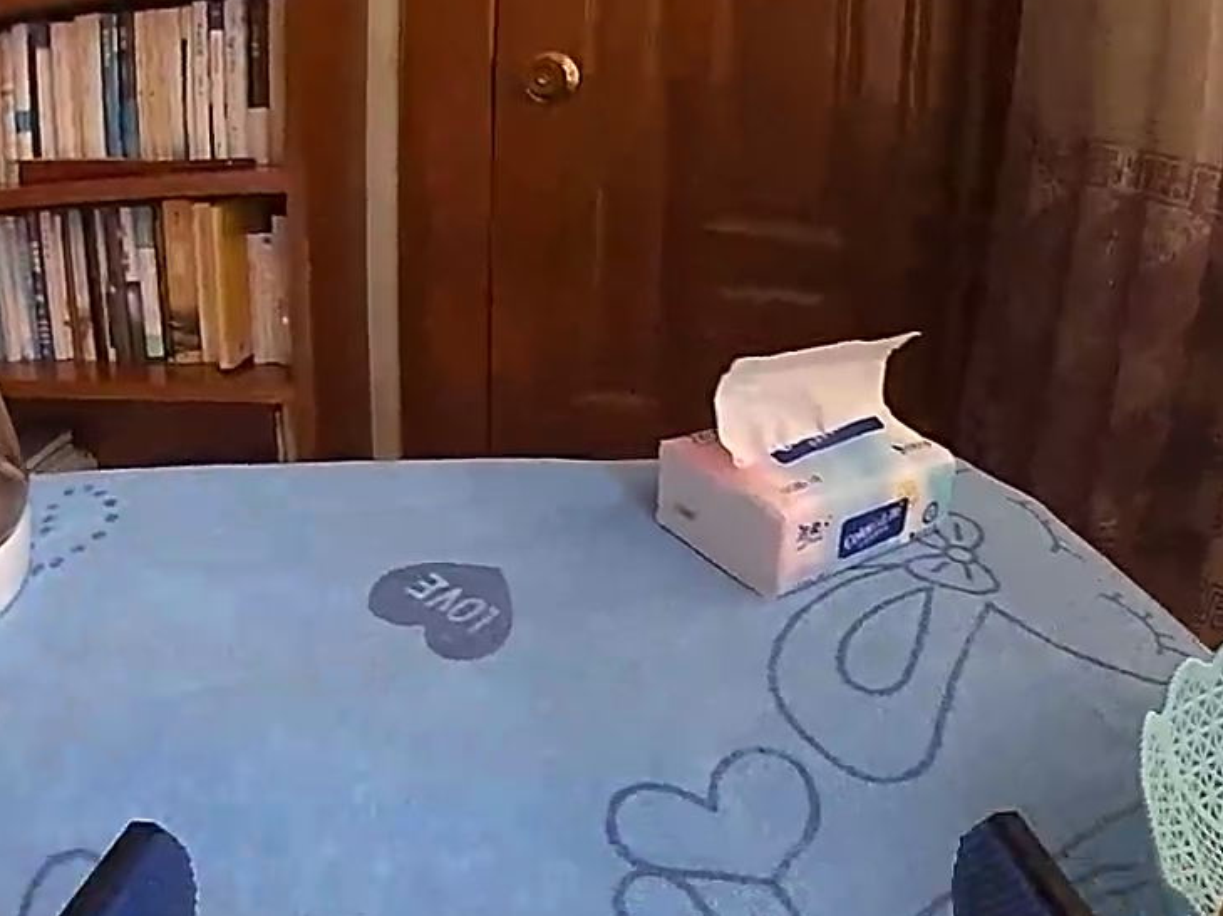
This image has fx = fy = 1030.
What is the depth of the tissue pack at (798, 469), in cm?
52.0
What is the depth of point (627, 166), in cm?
131.4
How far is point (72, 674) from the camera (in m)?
0.391
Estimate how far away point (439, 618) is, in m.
0.446
